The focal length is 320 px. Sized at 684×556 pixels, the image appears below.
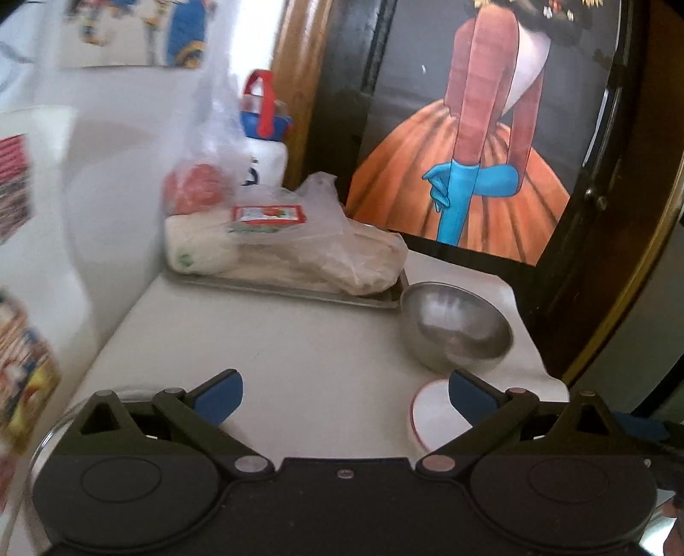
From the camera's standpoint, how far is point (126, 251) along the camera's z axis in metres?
0.265

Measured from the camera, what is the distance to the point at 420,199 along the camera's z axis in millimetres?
733

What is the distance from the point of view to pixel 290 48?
35.6cm

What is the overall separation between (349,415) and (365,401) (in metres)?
0.022

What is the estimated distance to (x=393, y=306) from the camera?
14.34 inches

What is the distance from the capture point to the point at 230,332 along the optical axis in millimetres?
292

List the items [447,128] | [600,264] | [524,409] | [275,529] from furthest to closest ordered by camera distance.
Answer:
[600,264]
[447,128]
[524,409]
[275,529]

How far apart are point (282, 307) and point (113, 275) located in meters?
0.183

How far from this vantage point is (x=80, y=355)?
7.64 inches

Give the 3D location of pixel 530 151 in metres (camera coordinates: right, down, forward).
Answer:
(0.462, -0.358, 0.642)

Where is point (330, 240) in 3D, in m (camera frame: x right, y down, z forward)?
(-0.017, -0.059, 0.346)

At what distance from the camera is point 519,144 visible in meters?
0.635

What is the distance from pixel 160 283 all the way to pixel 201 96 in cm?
23.8

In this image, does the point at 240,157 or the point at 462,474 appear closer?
the point at 462,474

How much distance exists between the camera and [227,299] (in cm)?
32.7

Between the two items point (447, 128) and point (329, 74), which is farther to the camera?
point (447, 128)

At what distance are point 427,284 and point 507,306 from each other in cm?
18.7

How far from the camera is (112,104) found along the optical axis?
174 millimetres

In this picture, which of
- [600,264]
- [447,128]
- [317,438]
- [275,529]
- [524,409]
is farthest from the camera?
[600,264]

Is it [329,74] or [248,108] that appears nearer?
[248,108]

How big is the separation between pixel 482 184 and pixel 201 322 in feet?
2.293

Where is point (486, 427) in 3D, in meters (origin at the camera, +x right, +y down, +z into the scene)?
(0.036, 0.034, 0.070)

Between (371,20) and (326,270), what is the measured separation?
22.23 inches
